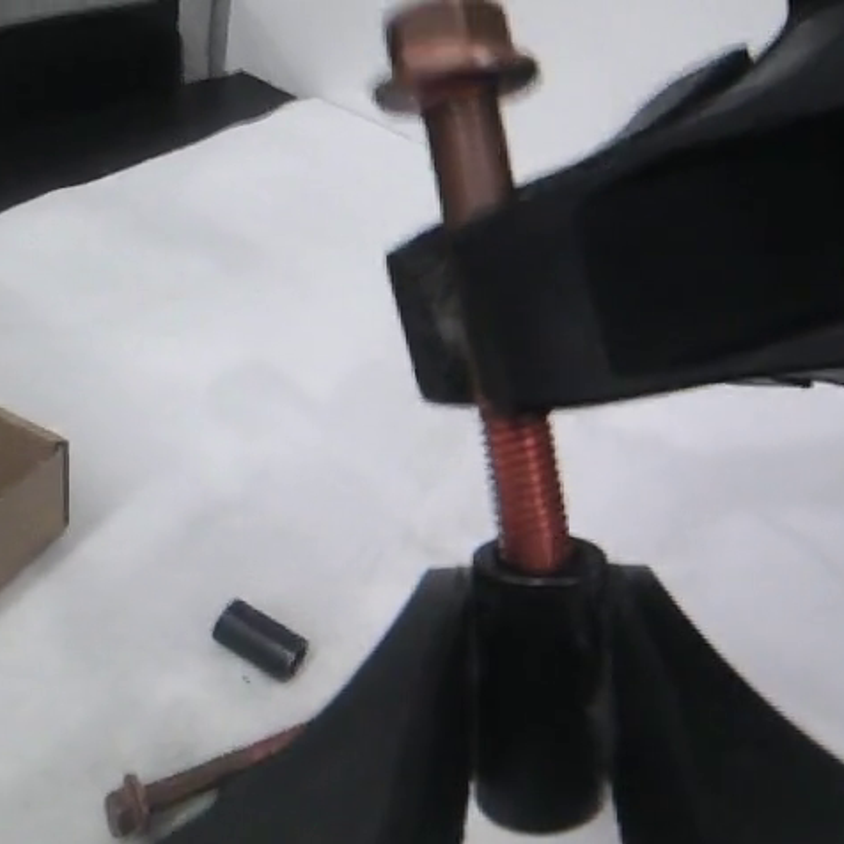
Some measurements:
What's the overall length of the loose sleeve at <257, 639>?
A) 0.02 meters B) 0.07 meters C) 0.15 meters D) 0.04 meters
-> D
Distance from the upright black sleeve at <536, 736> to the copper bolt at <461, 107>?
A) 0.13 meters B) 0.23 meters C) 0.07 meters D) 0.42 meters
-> C
